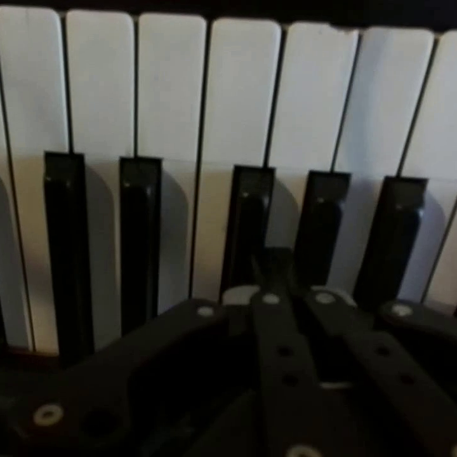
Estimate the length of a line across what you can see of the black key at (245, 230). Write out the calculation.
True size ≈ 1.5 cm
Opposite edges: (227, 229), (266, 233)
Size in pixels = √((266 − 227)² + (233 − 229)²) = 39 px
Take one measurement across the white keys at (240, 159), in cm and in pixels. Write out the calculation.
True size ≈ 2.3 cm
Opposite edges: (201, 154), (264, 162)
Size in pixels = √((264 − 201)² + (162 − 154)²) = 64 px
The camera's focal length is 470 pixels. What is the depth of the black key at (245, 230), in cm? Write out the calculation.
Distance = focal length × true size ÷ size in pixels = 470 × 1.5 ÷ 39 = 18.1 cm
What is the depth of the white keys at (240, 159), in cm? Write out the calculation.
Distance = focal length × true size ÷ size in pixels = 470 × 2.3 ÷ 64 = 16.9 cm
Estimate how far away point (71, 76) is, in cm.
15.9
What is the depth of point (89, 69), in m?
0.157
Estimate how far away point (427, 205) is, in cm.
17.0
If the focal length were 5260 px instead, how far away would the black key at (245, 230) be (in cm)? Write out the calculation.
Distance = focal length × true size ÷ size in pixels = 5260 × 1.5 ÷ 39 = 202.3 cm
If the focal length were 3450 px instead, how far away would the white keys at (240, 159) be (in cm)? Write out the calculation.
Distance = focal length × true size ÷ size in pixels = 3450 × 2.3 ÷ 64 = 124.0 cm
